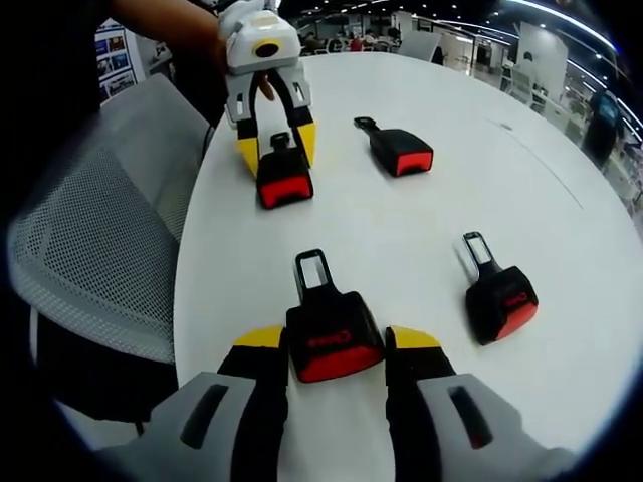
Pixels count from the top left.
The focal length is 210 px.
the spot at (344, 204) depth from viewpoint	0.199 m.
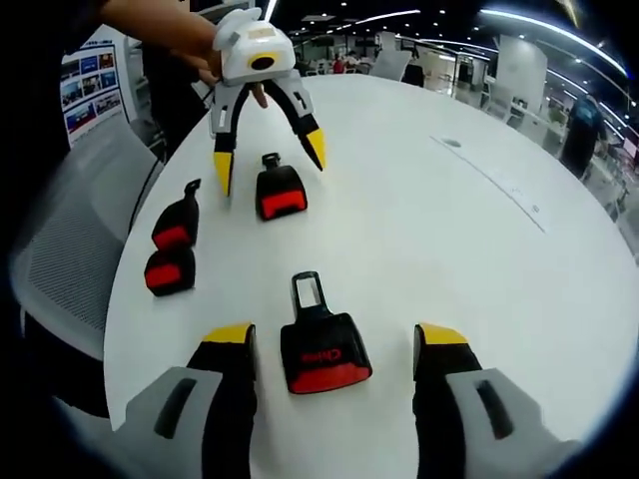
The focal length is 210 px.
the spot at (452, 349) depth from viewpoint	0.073 m.
